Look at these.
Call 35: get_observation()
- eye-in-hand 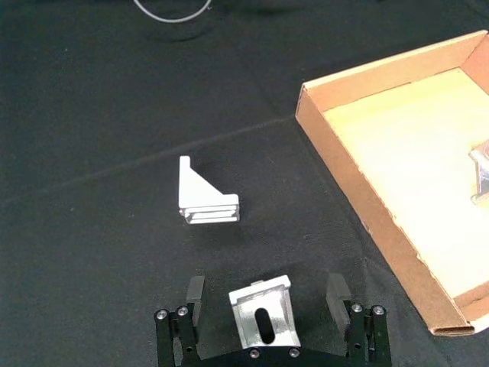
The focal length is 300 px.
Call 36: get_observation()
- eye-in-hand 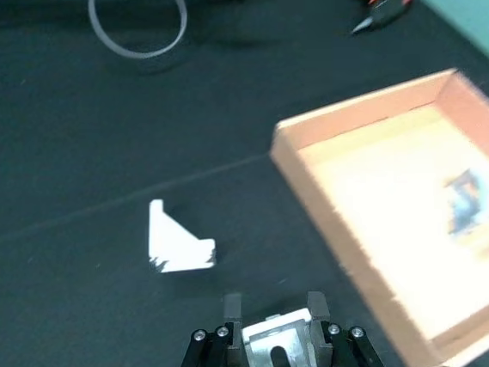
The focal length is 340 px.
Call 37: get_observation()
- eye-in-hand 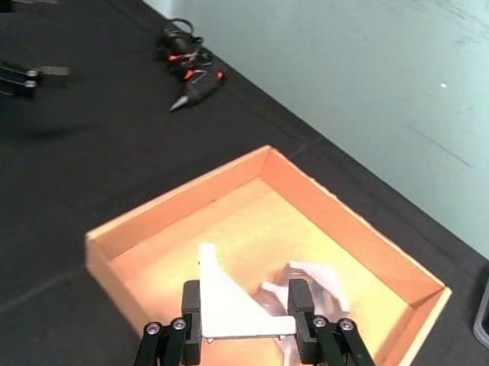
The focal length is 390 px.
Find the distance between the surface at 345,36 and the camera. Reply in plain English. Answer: I'd say 0.730 metres.
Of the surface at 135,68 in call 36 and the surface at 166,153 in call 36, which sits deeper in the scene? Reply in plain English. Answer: I think the surface at 135,68 in call 36.
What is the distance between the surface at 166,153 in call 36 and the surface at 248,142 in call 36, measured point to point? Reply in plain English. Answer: 0.074 metres
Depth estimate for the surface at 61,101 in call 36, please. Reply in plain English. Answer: Its depth is about 0.321 metres.
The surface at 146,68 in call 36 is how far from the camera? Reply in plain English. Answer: Its depth is about 0.357 metres.
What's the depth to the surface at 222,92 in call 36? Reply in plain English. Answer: The depth is 0.346 metres.
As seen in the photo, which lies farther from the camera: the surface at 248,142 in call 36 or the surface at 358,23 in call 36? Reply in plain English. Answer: I think the surface at 358,23 in call 36.
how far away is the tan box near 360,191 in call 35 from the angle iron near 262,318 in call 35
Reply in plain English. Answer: Straight line: 0.113 metres.
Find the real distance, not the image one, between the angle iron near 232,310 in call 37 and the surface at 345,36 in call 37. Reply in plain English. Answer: Best guess: 0.694 metres.
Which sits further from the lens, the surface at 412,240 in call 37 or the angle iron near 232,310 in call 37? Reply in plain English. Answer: That would be the surface at 412,240 in call 37.
